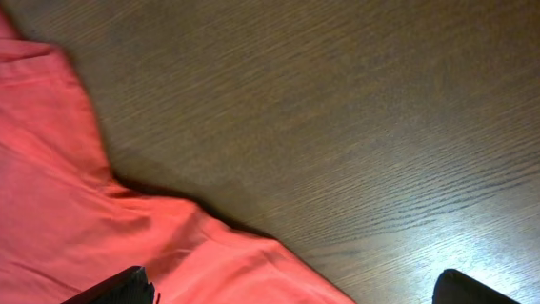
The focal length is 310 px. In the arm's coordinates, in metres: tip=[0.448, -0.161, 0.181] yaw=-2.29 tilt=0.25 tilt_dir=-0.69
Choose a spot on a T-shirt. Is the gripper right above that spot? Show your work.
T-shirt: pixel (77, 228)
Going straight down, the gripper lands at: (294, 173)
Offset right in the picture: about -0.209 m
Offset up in the picture: about -0.057 m
Picture right, in the arm's axes = (cos(yaw), sin(yaw)) = (cos(-2.29), sin(-2.29)) = (-0.659, -0.752)
Picture up, in the arm's axes = (-sin(yaw), cos(yaw)) = (0.752, -0.659)
Move = offset right * picture right + offset up * picture up = -0.209 * (-0.659, -0.752) + (-0.057) * (0.752, -0.659) = (0.095, 0.195) m
Goal = tip + move = (0.448, -0.161) + (0.095, 0.195) = (0.543, 0.034) m
Length of the move = sqrt(0.095^2 + 0.195^2) = 0.217 m
Lined up (within 0.02 m)? 0.217 >= 0.02, so no
